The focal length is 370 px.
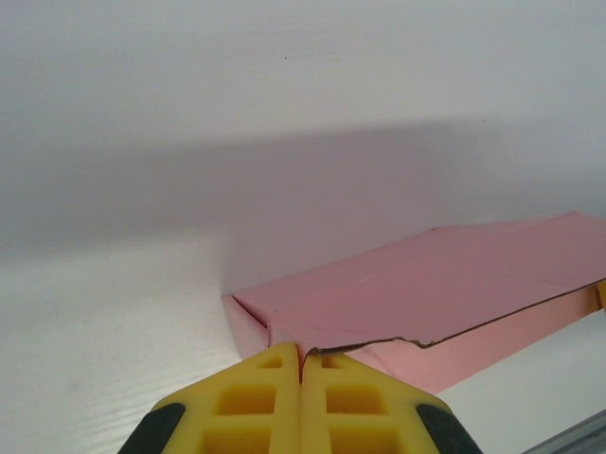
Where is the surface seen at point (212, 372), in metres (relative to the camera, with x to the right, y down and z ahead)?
(-0.049, 0.082, 0.208)

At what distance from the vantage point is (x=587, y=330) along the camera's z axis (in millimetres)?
319

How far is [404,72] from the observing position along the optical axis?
256 millimetres

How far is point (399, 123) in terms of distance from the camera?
25.4cm

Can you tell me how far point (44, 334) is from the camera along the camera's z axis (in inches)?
7.09

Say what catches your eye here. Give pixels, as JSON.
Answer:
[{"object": "pink paper box", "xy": [444, 284]}]

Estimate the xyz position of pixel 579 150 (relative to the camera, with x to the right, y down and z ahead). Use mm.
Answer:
(242, -66, 318)

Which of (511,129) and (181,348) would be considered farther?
(511,129)

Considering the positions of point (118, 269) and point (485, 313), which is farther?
point (118, 269)

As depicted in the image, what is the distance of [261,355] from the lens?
83 mm

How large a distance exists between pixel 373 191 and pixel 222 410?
0.648ft

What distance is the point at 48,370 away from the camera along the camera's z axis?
0.181 meters

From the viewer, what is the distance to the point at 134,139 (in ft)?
0.643

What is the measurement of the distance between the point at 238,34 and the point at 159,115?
6.8cm

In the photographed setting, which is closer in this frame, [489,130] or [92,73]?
[92,73]

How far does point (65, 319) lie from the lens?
184 millimetres

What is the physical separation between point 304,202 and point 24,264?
0.149 metres

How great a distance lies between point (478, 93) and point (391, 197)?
113mm
